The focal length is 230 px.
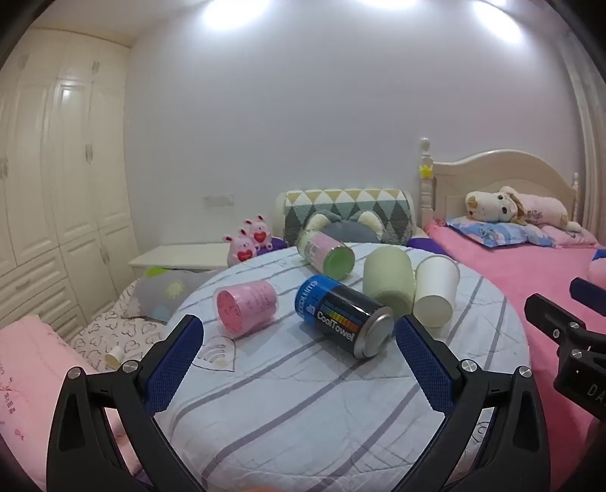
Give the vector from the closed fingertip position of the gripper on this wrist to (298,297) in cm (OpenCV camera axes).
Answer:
(0.1, 2.5, 15.1)

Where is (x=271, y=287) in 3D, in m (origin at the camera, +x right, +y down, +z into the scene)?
(-0.034, 0.051, 0.303)

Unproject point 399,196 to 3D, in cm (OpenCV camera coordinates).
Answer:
(53.6, -27.6, 113.4)

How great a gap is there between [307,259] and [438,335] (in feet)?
0.943

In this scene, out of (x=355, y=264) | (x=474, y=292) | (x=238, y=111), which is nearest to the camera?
(x=474, y=292)

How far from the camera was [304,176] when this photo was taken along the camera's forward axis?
1306mm

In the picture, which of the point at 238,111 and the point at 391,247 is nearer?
the point at 391,247

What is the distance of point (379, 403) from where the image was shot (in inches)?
6.41

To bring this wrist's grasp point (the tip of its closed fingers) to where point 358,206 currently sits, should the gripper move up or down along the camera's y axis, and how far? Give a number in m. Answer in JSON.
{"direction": "up", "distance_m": 0.251}

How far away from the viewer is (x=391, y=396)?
168 millimetres

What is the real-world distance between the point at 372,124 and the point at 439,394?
135.6cm

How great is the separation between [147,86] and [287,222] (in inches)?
65.01

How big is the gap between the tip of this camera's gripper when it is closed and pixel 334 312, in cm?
11.4

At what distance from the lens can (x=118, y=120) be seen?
132.4cm

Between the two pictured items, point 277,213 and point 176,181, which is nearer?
point 277,213

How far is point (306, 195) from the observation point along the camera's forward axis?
124.7 centimetres

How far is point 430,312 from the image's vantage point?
0.242 meters

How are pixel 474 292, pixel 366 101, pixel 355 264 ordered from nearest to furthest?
pixel 474 292, pixel 355 264, pixel 366 101

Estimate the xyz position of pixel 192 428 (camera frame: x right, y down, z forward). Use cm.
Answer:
(-9.1, 15.6, 14.2)

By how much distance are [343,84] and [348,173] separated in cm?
54.2

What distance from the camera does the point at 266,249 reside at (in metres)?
1.023

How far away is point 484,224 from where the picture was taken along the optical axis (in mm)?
881

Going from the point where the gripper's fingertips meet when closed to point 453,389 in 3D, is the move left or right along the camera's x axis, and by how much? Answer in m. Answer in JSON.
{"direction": "right", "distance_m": 0.053}

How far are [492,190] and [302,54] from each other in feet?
4.732

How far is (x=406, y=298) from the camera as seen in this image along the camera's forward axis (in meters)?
0.249

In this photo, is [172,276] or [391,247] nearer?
[391,247]

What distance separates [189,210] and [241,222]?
16.65 inches
